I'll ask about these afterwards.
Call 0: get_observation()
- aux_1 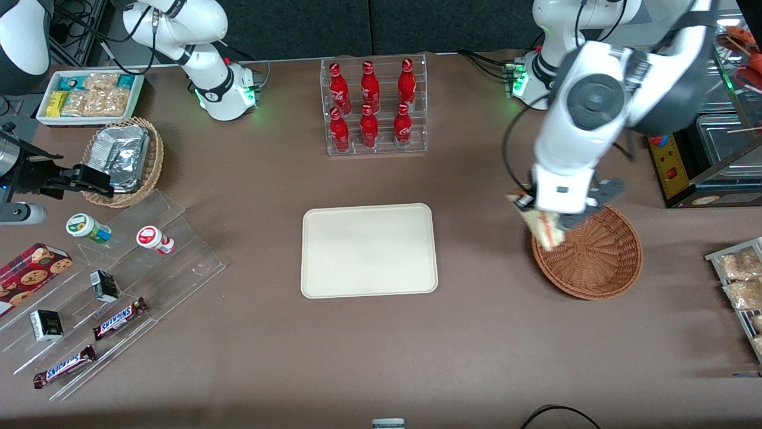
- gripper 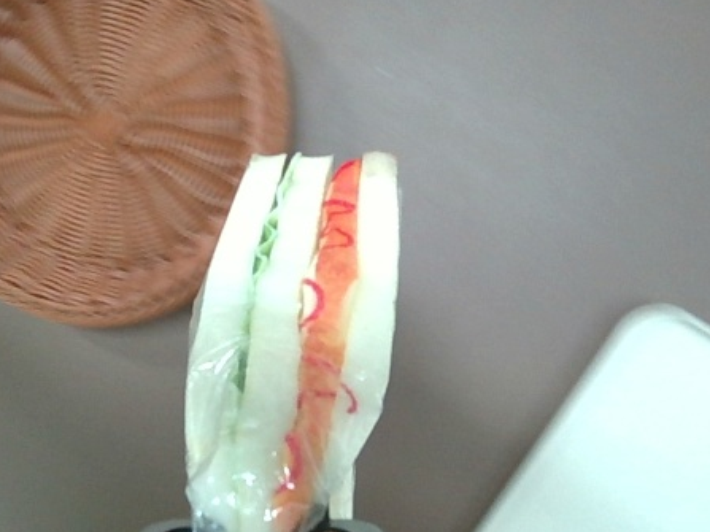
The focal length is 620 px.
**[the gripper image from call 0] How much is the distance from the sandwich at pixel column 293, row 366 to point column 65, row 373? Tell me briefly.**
~0.427 m

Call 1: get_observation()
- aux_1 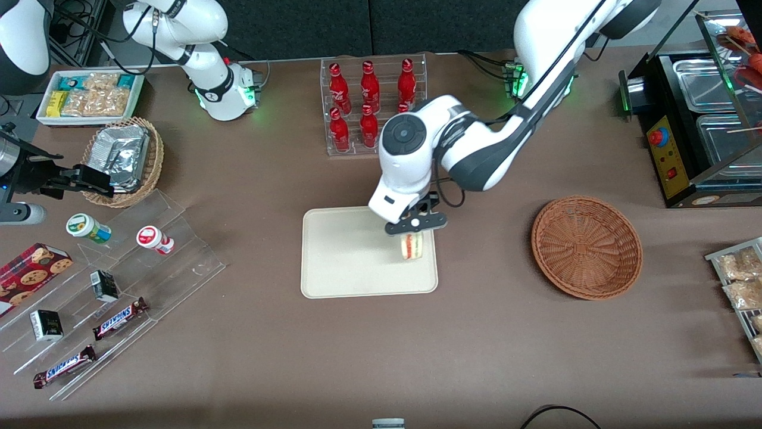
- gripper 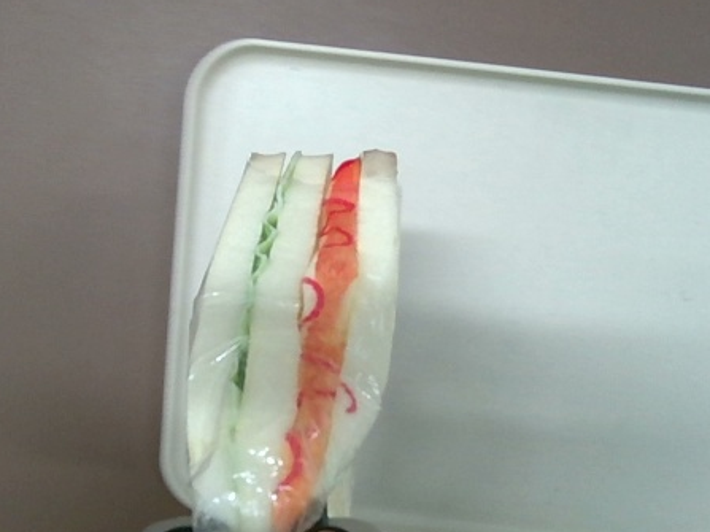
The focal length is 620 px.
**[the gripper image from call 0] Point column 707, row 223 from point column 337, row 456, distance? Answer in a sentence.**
It comes to 0.409 m.

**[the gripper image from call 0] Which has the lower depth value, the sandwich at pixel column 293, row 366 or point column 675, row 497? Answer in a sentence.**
It looks like the sandwich at pixel column 293, row 366 is nearer.

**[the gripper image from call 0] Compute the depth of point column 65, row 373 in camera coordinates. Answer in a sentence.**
That's 0.499 m.

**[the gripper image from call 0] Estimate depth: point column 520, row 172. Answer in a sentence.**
I'd estimate 0.456 m.

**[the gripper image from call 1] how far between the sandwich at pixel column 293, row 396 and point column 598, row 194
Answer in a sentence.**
I get 0.257 m.

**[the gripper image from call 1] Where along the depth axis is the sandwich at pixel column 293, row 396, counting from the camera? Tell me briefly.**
Close to 0.138 m.

